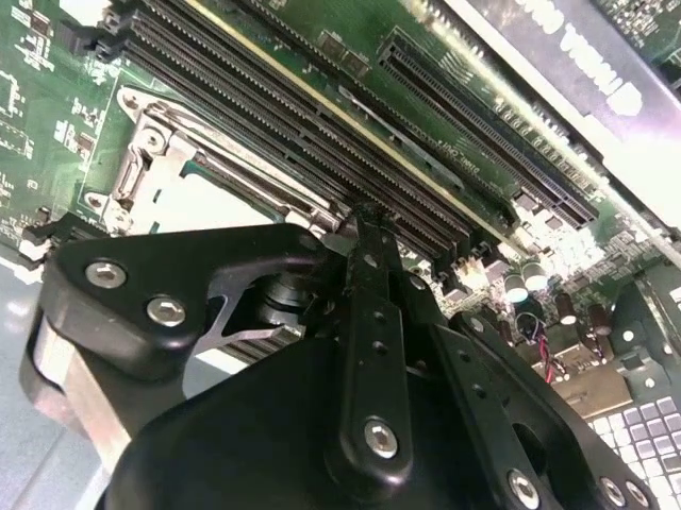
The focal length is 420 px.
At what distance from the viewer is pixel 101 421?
0.213 ft

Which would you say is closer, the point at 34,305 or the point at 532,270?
the point at 532,270

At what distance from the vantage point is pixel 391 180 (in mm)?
150

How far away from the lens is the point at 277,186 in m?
0.158

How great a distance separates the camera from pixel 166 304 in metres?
0.071

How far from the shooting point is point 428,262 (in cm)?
17.6

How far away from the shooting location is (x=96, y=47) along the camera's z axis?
0.392ft

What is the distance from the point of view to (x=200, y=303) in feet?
0.247

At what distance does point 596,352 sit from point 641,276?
0.120 feet

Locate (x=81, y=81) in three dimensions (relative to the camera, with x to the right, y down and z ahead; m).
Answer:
(-0.088, -0.059, 0.143)

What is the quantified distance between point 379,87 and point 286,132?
34 mm

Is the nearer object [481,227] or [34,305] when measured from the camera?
[481,227]

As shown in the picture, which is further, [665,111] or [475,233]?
[475,233]

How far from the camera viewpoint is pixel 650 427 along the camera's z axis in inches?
6.02

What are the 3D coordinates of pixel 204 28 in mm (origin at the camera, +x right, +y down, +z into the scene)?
(-39, -66, 123)

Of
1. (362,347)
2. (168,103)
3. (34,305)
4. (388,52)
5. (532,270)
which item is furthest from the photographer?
(34,305)

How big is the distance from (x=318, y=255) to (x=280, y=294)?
1.4cm

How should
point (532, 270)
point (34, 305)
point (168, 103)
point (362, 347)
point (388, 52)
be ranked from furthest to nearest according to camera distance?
point (34, 305)
point (532, 270)
point (168, 103)
point (388, 52)
point (362, 347)

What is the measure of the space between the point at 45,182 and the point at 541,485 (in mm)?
201

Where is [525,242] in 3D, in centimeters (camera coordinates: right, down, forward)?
(6.1, -0.3, 13.7)

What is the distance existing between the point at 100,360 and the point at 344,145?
0.102 m

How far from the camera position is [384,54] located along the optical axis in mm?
114

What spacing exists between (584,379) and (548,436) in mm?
111
